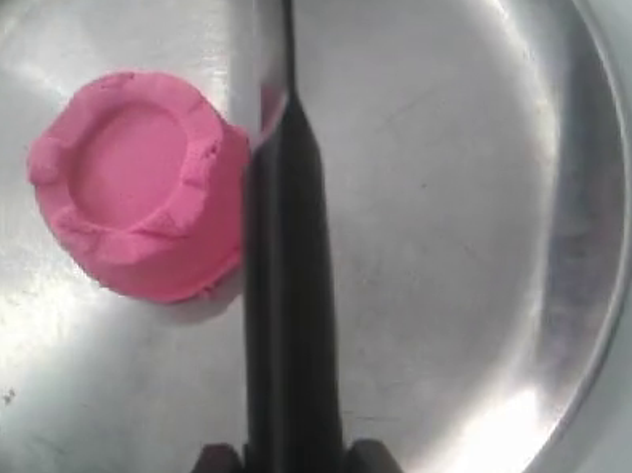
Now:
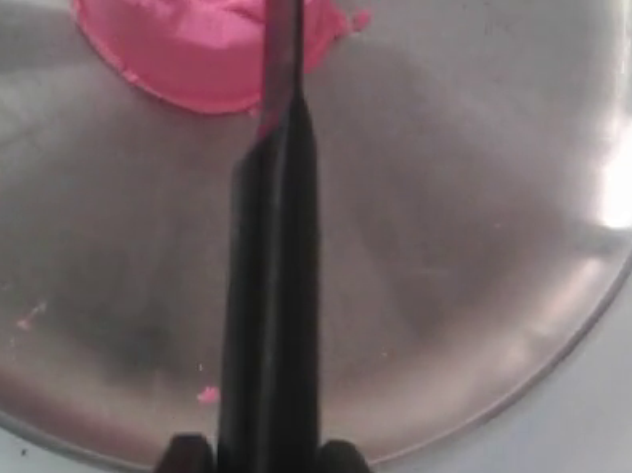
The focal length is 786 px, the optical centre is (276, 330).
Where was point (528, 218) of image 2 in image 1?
[447, 357]
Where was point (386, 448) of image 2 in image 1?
out of view
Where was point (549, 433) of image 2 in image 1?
out of view
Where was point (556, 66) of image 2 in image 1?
[481, 201]
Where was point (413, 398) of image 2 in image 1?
out of view
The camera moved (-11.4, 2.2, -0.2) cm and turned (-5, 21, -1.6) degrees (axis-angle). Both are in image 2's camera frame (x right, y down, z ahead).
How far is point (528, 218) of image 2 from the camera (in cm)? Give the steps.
Same point in image 1: (447, 357)
Lens distortion: small
With the camera's turn undone = (447, 357) rotated by (5, -21, 1.6) degrees = (155, 288)
Shift in x = 155 - 528 = -373 px
Pixels from centre = 155 - 276 = -121 px
Depth = (focal length * move right - pixels from centre * move ahead) / shift = (786 * (-11.4) - (-121) * (-0.2)) / (-373) = (-8960.4 - 24.2) / (-373) = -8984.6 / (-373) = 24.1 cm
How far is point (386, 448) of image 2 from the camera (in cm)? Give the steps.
Same point in image 1: out of view, so can't triangulate
Estimated depth: about 21.7 cm
